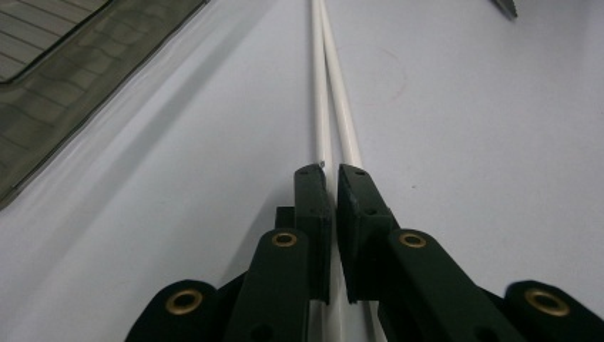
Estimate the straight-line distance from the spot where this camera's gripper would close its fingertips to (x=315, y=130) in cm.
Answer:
3.0

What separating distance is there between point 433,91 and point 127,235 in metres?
0.140

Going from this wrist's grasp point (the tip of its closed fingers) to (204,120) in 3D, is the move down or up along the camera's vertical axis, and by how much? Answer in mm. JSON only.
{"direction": "up", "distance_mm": 28}

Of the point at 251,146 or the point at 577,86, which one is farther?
the point at 577,86

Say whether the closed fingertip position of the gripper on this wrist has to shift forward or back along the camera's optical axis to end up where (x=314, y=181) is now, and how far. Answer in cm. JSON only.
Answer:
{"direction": "back", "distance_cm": 2.1}

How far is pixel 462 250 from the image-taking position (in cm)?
10.9

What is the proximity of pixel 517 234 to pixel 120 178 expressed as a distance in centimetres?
15.0

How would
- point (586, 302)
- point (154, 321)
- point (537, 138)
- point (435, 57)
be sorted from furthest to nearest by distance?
point (435, 57), point (537, 138), point (586, 302), point (154, 321)

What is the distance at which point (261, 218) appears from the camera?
112 millimetres

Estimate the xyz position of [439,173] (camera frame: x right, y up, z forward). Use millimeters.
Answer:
(55, -1, 123)

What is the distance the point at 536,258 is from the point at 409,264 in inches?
3.12

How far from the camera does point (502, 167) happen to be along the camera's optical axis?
0.125 metres

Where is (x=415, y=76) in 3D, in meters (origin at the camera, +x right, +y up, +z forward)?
(0.055, 0.045, 0.146)

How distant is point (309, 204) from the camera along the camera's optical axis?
80mm

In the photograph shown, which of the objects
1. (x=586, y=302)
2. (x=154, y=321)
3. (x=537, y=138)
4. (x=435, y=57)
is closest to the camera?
(x=154, y=321)

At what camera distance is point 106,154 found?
0.402ft

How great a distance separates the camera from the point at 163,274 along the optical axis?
0.103 meters

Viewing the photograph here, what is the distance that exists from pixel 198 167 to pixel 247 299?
78mm

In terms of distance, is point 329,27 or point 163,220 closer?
point 163,220

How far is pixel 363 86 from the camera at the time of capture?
0.143 m

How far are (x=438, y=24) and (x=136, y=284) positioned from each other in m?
0.183

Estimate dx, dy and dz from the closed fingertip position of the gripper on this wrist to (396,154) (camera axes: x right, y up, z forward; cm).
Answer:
(2.9, 1.3, 1.4)

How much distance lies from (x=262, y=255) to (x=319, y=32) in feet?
0.427

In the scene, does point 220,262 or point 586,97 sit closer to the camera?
point 220,262

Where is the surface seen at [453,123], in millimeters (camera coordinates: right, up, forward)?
(67, 21, 134)

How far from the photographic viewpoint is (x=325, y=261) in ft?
0.251

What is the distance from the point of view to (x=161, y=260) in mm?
105
